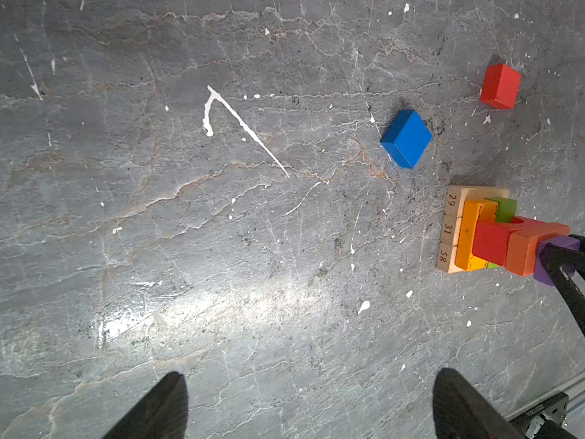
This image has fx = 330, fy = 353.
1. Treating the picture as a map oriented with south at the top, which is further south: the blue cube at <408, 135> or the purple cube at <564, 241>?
the blue cube
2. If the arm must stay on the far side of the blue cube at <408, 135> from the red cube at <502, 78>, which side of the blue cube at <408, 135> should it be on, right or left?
left
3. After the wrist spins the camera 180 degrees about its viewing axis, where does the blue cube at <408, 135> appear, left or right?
left
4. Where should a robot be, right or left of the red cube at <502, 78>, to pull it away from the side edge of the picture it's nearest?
left
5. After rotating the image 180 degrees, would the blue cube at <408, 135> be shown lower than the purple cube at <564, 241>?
yes
